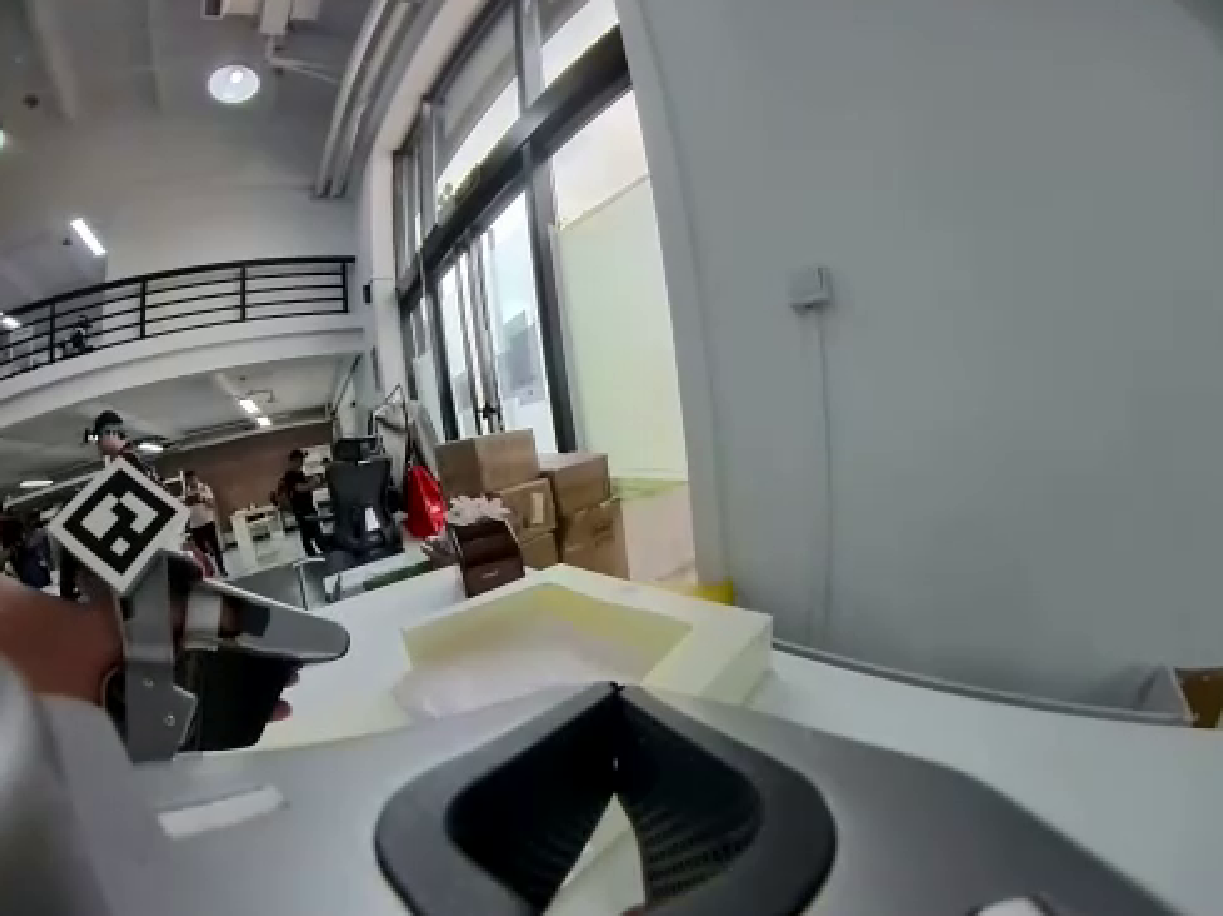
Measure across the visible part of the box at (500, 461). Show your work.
Physical span ≈ 31.9 cm
Edges: (439, 473), (537, 454)
Span in the image = √((537 - 439)² + (473 - 454)²) = 100 px
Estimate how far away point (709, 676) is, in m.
0.25
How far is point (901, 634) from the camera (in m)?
0.70
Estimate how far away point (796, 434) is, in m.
0.79
